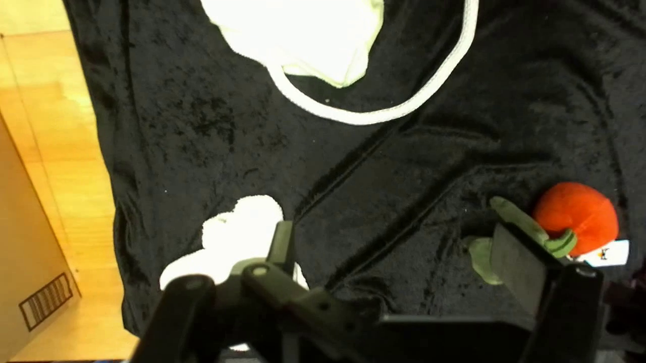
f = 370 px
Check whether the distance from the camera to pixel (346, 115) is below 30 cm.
No
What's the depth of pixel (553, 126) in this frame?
Pixel (553, 126) is at a depth of 42.6 cm.
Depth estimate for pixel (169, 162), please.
Seen from the camera, pixel (169, 162) lies at a depth of 46.5 cm.
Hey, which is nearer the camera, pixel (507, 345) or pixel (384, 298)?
Depth-wise, of pixel (507, 345) and pixel (384, 298), the nearer is pixel (507, 345).
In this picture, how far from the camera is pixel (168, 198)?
Pixel (168, 198) is at a depth of 47.9 cm.
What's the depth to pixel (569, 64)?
Pixel (569, 64) lies at roughly 40.6 cm from the camera.
